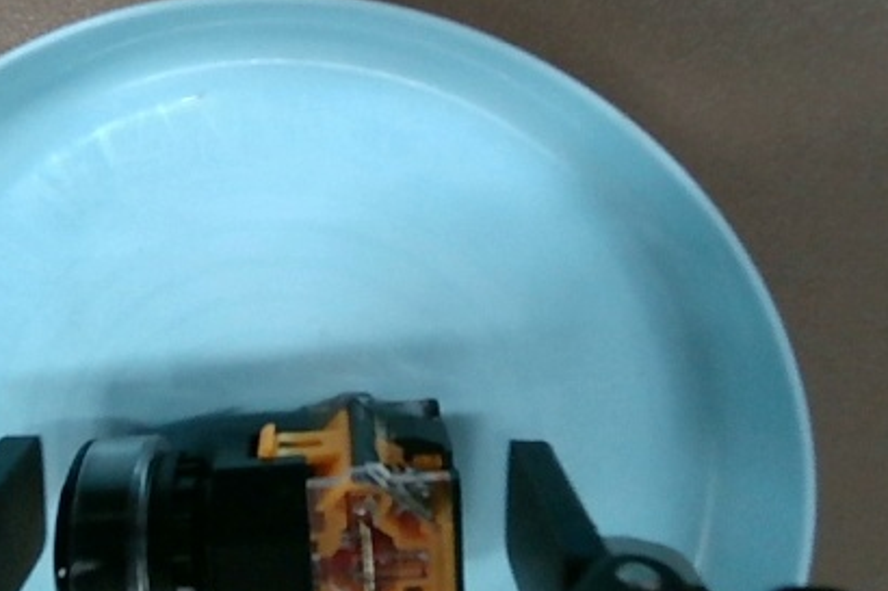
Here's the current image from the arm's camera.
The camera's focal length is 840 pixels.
Best lateral move for the gripper to line up with the orange switch near (343, 533): right.
The vertical direction in the image that takes the gripper toward the light blue plate near (280, 189) is up.
Vertical direction in the photo, the orange switch near (343, 533) to the light blue plate near (280, 189): up.
Centring the light blue plate near (280, 189) horizontally in the photo means moving it to the right.
